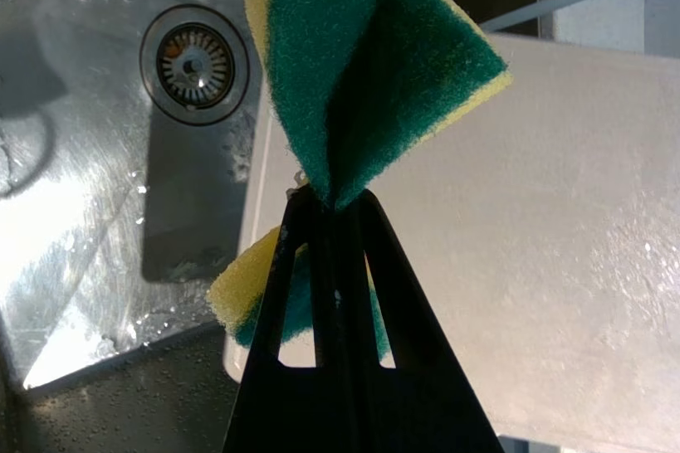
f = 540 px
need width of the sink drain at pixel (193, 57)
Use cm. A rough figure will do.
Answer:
around 11 cm
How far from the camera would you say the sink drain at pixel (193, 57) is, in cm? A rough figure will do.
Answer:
around 51 cm
